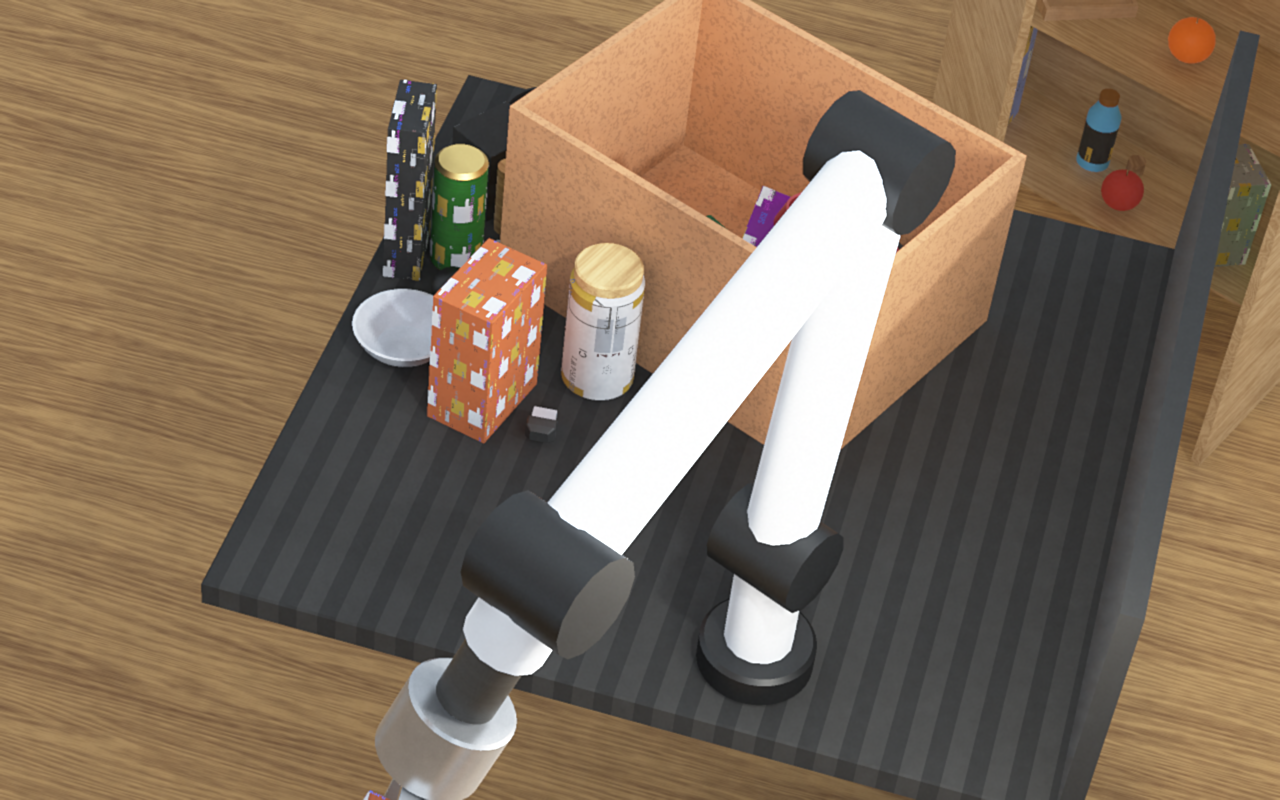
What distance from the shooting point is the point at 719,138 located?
2.984m

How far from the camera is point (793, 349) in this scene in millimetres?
2275

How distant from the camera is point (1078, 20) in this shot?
163.42 inches

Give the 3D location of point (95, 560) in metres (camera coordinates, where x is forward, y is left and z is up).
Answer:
(3.633, 0.701, -0.206)

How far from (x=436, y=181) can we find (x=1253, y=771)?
1420 mm

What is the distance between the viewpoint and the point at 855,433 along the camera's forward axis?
2.742 meters

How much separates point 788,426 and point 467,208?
0.603 m

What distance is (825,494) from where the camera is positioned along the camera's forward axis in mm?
2364

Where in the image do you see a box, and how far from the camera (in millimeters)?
(486, 339), 2600 millimeters

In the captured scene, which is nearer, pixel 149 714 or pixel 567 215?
pixel 567 215

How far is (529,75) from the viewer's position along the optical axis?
440.5cm

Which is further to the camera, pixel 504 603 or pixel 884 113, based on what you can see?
pixel 884 113

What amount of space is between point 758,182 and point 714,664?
2.229 ft

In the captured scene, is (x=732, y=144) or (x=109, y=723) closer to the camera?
(x=732, y=144)

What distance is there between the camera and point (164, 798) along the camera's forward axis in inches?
133.12

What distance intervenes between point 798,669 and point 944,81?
1933 millimetres

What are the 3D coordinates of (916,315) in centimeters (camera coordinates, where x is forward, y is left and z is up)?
(270.8, -26.5, 8.1)

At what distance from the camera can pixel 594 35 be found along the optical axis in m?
4.491

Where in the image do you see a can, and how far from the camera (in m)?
[458,205], 2.786 m
